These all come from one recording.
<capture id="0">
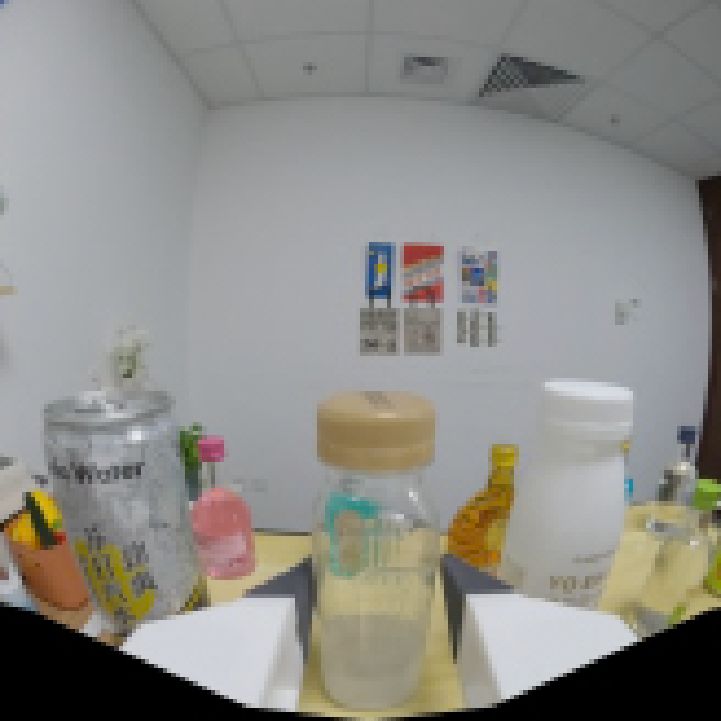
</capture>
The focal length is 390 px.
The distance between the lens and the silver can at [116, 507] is 3.8 in.
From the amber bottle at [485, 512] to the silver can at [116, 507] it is 8.3 in.
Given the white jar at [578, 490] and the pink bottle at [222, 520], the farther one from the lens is the pink bottle.
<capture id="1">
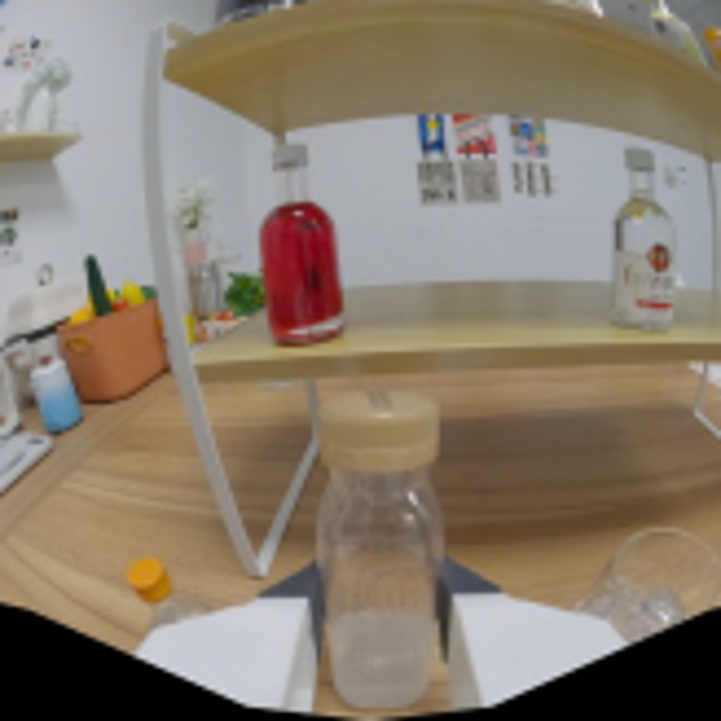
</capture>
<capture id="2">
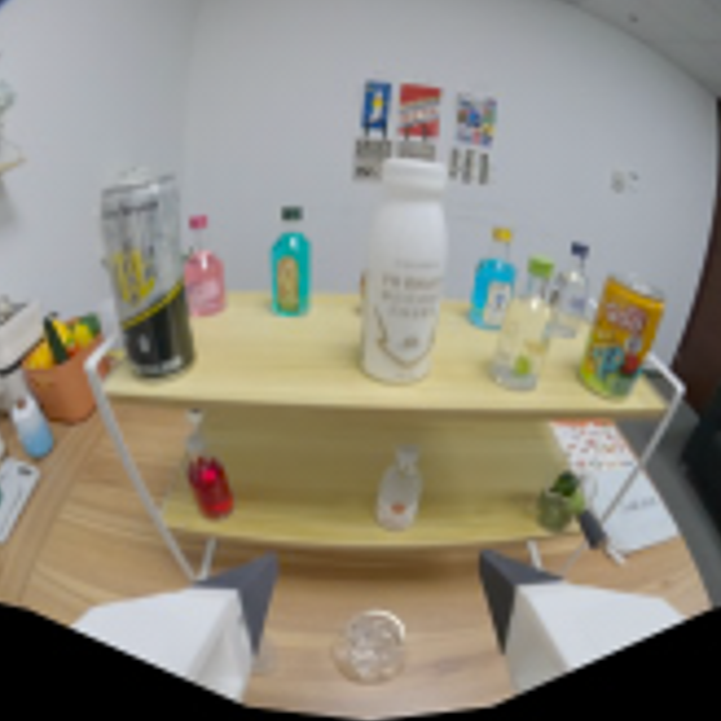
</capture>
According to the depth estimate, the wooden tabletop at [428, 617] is 15.9 in from the camera.
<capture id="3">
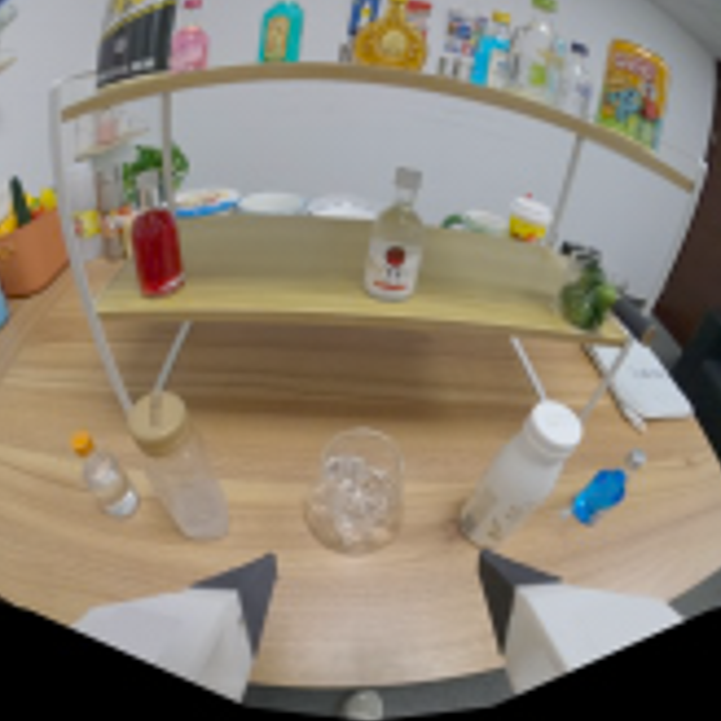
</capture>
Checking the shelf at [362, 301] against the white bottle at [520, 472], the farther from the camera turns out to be the shelf.
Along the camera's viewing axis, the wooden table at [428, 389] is 17.9 in out.
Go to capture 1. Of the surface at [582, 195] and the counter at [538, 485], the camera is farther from the surface at [582, 195].
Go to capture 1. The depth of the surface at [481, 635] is 2.6 in.
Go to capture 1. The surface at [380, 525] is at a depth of 3.6 in.
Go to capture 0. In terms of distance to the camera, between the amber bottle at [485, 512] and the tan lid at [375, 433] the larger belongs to the amber bottle.
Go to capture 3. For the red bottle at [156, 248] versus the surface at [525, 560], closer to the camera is the red bottle at [156, 248].
